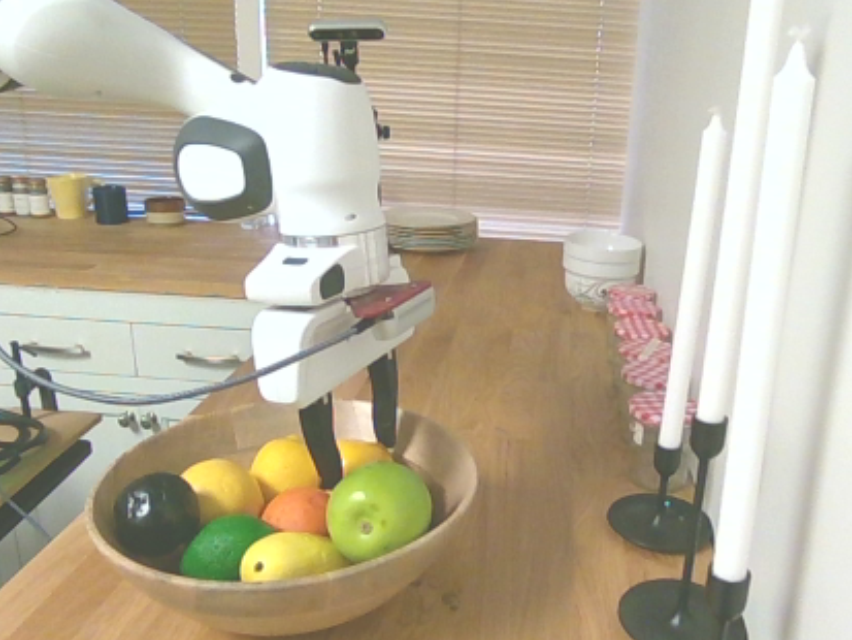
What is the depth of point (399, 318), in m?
0.749
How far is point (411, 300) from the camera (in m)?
0.767
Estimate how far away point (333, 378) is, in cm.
66.0
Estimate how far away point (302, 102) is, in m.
0.606
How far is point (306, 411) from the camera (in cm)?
66.6
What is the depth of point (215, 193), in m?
0.644
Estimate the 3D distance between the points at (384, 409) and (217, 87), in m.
0.343
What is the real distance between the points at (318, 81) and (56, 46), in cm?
26.7
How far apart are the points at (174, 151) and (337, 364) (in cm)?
21.7
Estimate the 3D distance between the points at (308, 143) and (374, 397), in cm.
25.3
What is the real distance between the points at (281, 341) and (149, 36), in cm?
34.8
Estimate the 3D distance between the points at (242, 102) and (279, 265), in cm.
13.3
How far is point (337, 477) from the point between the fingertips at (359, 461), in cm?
5.1
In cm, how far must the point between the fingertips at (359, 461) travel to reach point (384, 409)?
5.4
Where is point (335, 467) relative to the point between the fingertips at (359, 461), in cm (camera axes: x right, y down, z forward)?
-1.2, -0.3, -5.4
